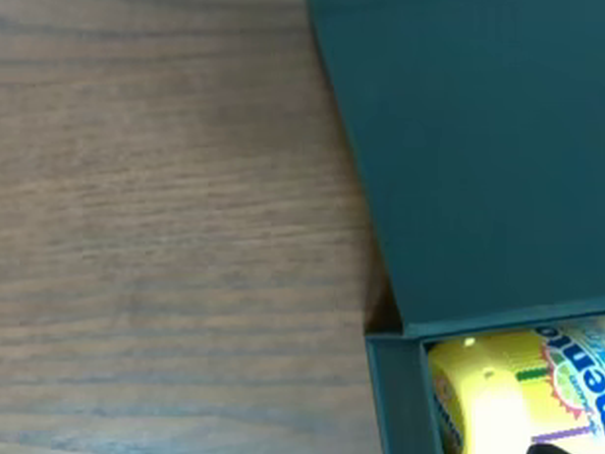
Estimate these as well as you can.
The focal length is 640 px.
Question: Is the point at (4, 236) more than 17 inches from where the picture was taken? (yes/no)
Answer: no

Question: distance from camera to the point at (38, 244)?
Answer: roughly 11.8 inches

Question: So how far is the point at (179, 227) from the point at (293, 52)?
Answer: roughly 4.2 inches

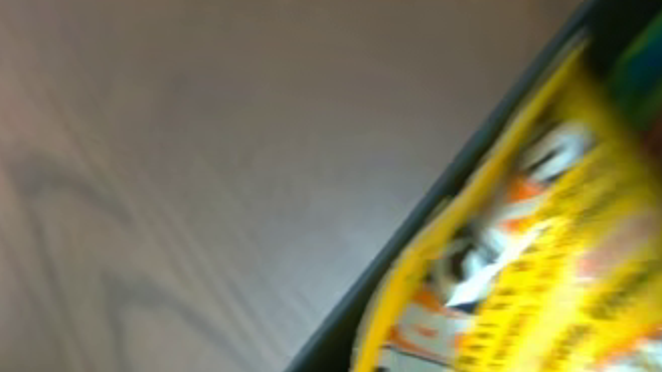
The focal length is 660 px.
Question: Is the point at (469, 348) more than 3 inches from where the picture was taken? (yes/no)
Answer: yes

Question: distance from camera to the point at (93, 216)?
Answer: roughly 13.2 inches

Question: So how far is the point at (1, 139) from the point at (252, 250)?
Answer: roughly 7.5 inches

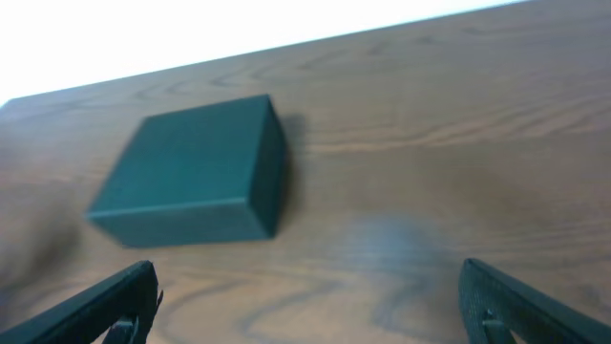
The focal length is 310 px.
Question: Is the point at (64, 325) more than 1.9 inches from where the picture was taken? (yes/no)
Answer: yes

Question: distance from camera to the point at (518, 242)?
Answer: roughly 11.7 inches

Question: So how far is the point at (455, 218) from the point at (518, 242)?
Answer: roughly 2.3 inches

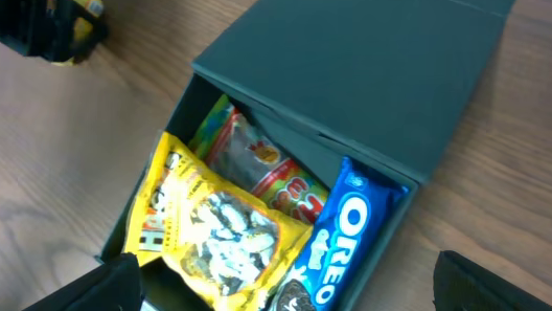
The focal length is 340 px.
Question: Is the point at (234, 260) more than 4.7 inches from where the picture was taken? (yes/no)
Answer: yes

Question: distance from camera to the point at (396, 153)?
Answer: roughly 8.8 inches

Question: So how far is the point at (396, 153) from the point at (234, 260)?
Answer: roughly 5.9 inches

